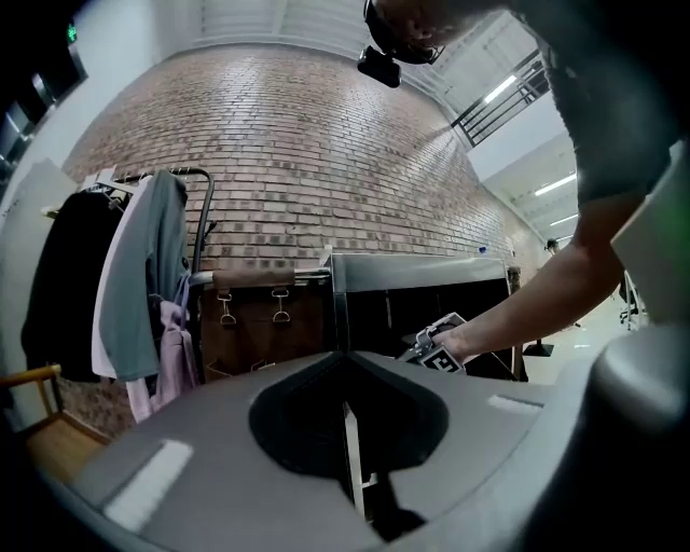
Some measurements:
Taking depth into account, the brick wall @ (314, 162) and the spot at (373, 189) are 0.419 m apart.
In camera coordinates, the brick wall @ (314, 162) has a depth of 0.882 m.
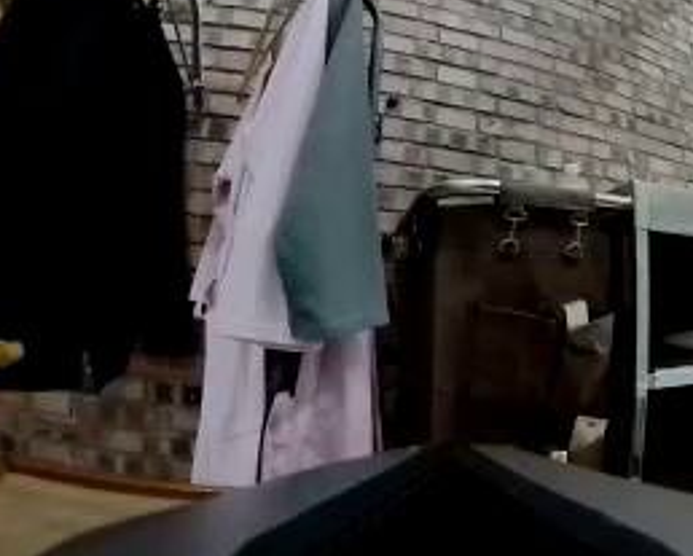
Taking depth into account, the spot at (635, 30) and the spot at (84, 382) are 1.784 m apart.
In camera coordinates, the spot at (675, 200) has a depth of 0.495 m.
